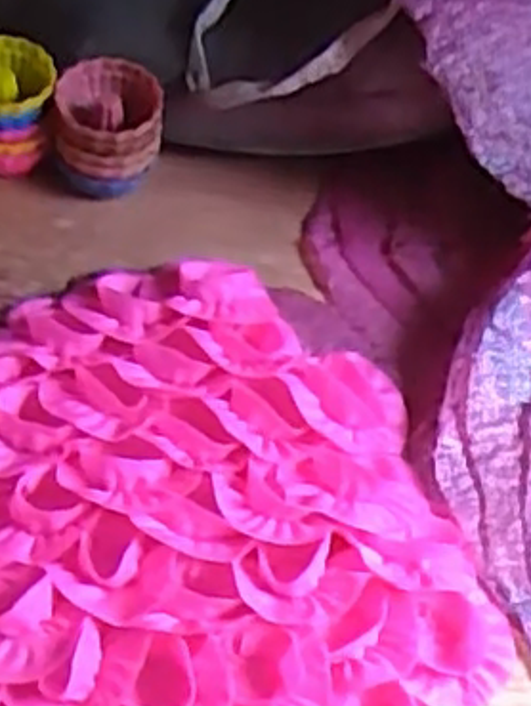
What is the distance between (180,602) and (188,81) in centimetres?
33.7

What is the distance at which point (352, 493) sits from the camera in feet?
1.901

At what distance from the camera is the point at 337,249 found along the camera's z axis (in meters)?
0.718

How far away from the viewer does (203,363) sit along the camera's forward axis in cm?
61.4

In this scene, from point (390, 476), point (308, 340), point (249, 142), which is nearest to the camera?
point (390, 476)

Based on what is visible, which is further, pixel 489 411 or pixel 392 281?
pixel 392 281

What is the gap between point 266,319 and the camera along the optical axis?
65.1 cm

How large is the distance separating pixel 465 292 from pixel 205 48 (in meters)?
0.217

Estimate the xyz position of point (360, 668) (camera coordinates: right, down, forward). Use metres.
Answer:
(0.044, 0.148, 0.531)

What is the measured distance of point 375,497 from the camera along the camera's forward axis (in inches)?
22.94

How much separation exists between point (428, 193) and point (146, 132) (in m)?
0.184

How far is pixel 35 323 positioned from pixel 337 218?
210 millimetres

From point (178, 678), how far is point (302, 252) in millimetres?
298

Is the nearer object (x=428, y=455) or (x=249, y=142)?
(x=428, y=455)

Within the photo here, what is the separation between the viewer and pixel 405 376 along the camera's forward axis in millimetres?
655

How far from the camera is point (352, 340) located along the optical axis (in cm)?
67.4

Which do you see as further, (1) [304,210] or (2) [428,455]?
(1) [304,210]

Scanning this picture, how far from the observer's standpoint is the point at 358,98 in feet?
2.384

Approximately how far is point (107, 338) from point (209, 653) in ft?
0.624

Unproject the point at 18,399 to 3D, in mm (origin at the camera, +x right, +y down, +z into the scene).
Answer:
(-128, 24, 585)

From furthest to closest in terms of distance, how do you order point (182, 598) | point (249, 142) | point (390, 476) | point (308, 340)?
1. point (249, 142)
2. point (308, 340)
3. point (390, 476)
4. point (182, 598)

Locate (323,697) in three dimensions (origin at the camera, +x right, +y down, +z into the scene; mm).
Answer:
(27, 158, 519)

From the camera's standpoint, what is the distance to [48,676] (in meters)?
0.500
